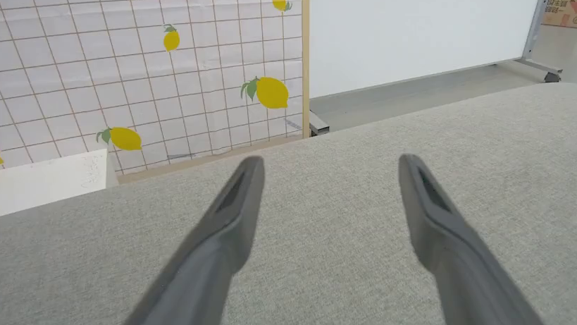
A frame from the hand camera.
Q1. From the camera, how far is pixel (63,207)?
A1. 269 millimetres.

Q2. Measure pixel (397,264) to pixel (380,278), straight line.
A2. 15 millimetres.

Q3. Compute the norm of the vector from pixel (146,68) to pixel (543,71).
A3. 1528 millimetres.

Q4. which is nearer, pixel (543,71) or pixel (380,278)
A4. Pixel (380,278).

